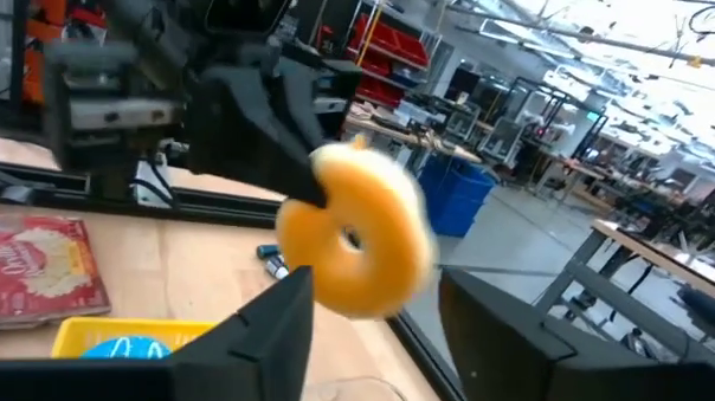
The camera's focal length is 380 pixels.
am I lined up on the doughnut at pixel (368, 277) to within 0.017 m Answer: no
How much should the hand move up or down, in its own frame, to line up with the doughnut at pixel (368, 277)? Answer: down: 0.035 m
